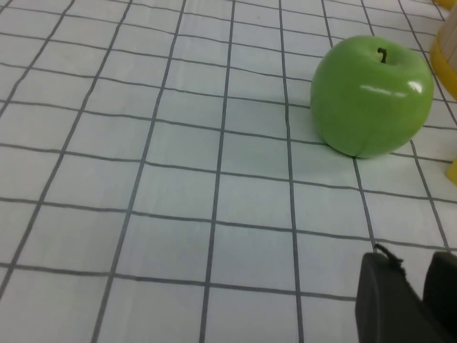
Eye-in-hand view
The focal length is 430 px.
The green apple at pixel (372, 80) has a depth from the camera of 26 centimetres.
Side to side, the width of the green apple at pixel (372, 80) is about 8 centimetres.
